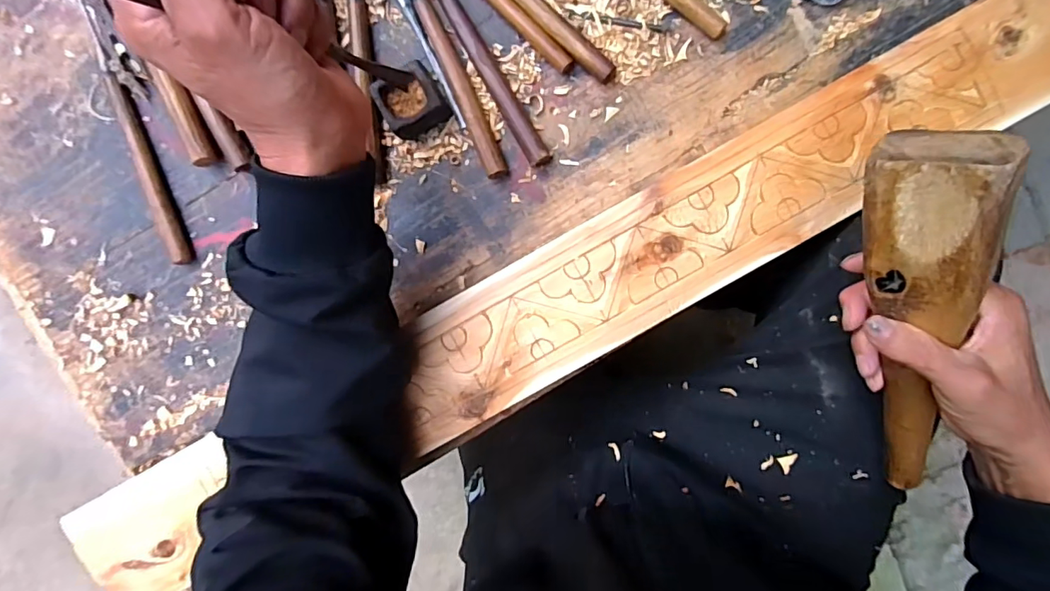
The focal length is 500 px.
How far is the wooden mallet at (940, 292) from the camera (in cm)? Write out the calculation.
Edges: (985, 131), (890, 485)
Real size ≈ 23.4 cm
Apparent size = √((985 - 890)² + (485 - 131)²) = 367 px
Depth = focal length · real size / apparent size = 500 · 23.4 / 367 = 31.9 cm
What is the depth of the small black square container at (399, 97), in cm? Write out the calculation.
Edges: (407, 65), (442, 125)
Real size ≈ 5.7 cm
Apparent size = √((442 - 407)² + (125 - 65)²) = 69 px
Depth = focal length · real size / apparent size = 500 · 5.7 / 69 = 41.3 cm
